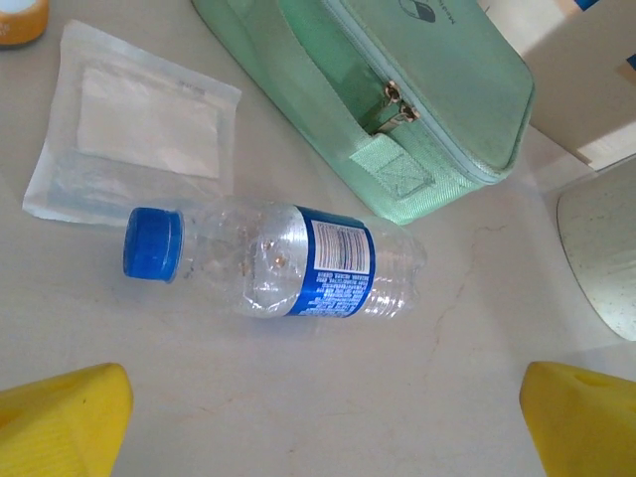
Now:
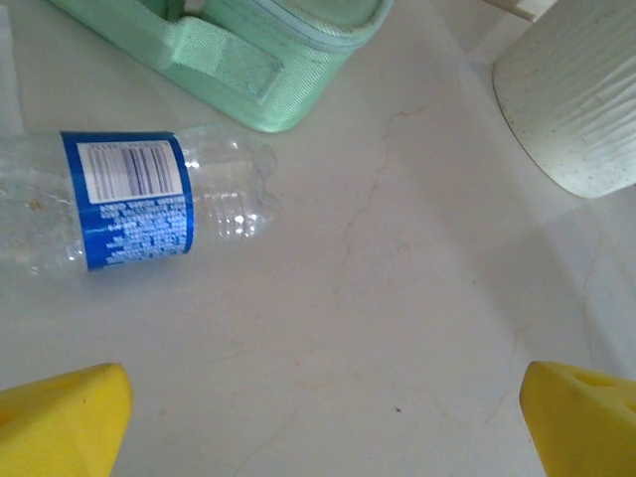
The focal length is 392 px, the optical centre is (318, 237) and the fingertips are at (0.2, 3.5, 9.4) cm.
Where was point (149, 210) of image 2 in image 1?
[345, 282]
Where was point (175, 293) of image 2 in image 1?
[312, 346]
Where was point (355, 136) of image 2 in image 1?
[450, 240]
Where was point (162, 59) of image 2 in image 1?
[345, 155]
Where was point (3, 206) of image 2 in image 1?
[259, 257]
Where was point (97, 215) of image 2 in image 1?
[314, 278]
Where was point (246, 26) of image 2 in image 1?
[418, 149]
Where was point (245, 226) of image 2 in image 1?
[394, 308]
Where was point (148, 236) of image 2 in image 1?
[335, 300]
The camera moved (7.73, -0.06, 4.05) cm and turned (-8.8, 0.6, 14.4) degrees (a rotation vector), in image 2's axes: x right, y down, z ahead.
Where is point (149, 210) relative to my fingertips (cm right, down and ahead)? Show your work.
Match in image 1: (345, 282)
Lens distortion: small
Corrected for the turn = (345, 282) rotated by (8.8, -0.6, -14.4) degrees = (344, 215)
Disparity in x = 344 - 149 = 195 px
Pixels from centre = 344 - 318 = 26 px
Depth = (focal length · move right - pixels from centre · move ahead) / disparity = (392 · 7.73 - 26 · 4.05) / 195 = (3030.16 - 105.3) / 195 = 2924.86 / 195 = 15.0 cm
Right of the camera = (x - centre x) · depth / focal length = (149 - 318) · 15.0 / 392 = -6.5 cm
Down from the camera = (y - centre y) · depth / focal length = (210 - 237) · 15.0 / 392 = -1.0 cm
From the fingertips = (right, down, depth) - fingertips = (-6.5, -1.0, 15.0) - (0.2, 3.5, 9.4) = (-6.7, -4.5, 5.6) cm
Between the fingers? no
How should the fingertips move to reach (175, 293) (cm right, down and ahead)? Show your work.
Match in image 1: (312, 346)
Lens distortion: small
Corrected for the turn = (312, 346) rotated by (8.8, -0.6, -14.4) degrees = (327, 283)
Disparity in x = 327 - 175 = 152 px
Pixels from centre = 327 - 318 = 9 px
Depth = (focal length · move right - pixels from centre · move ahead) / disparity = (392 · 7.73 - 9 · 4.05) / 152 = (3030.16 - 36.45) / 152 = 2993.71 / 152 = 19.7 cm
Right of the camera = (x - centre x) · depth / focal length = (175 - 318) · 19.7 / 392 = -7.2 cm
Down from the camera = (y - centre y) · depth / focal length = (293 - 237) · 19.7 / 392 = 2.8 cm
From the fingertips = (right, down, depth) - fingertips = (-7.2, 2.8, 19.7) - (0.2, 3.5, 9.4) = (-7.4, -0.7, 10.3) cm
Between the fingers? no
